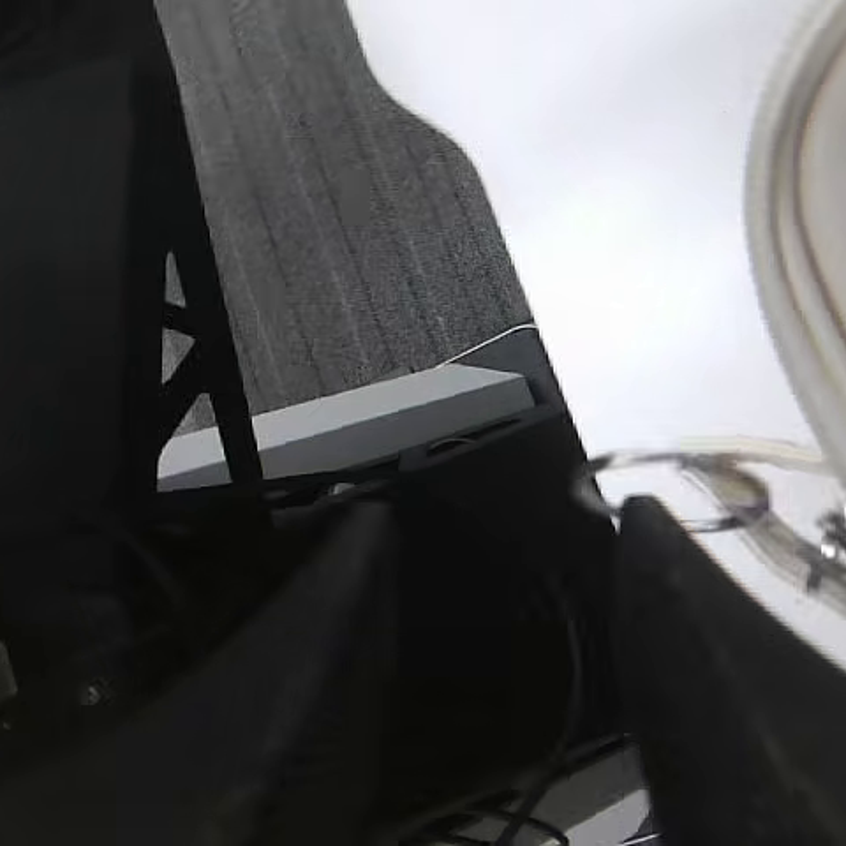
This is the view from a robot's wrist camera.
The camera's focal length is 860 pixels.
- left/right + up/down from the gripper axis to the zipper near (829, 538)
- It's 9 cm right and 7 cm down.
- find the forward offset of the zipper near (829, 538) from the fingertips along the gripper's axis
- Looks like 10 cm.
